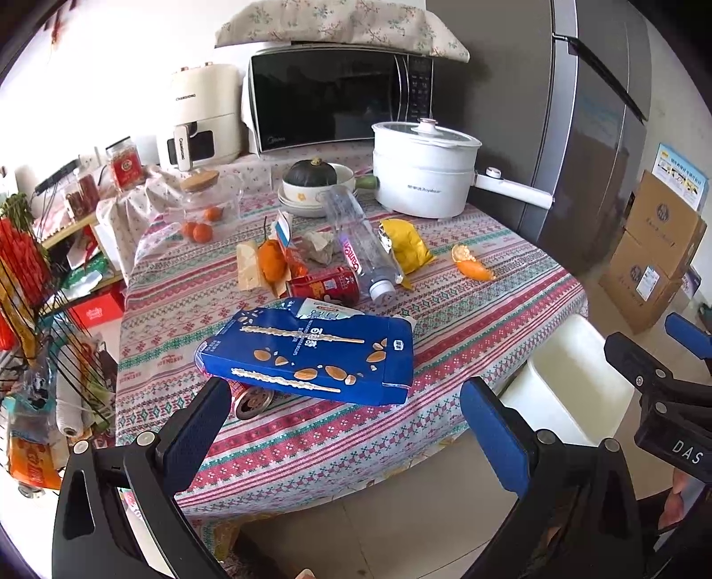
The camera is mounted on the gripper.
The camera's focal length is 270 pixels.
**Question:** Depth-wise, how much farther is the point at column 383, row 103 than the point at column 216, row 512?
**Answer:** Roughly 36.1cm.

**Question:** depth from camera for the point at column 371, row 402
**Answer:** Roughly 20.5cm.

**Question:** Estimate, in the real 3D scene, the distance from the point at column 371, row 402 to the point at column 205, row 363.
**Answer:** Roughly 14.7cm.

**Question:** Report the depth value at the point at column 205, row 363.
**Answer:** Roughly 21.5cm.

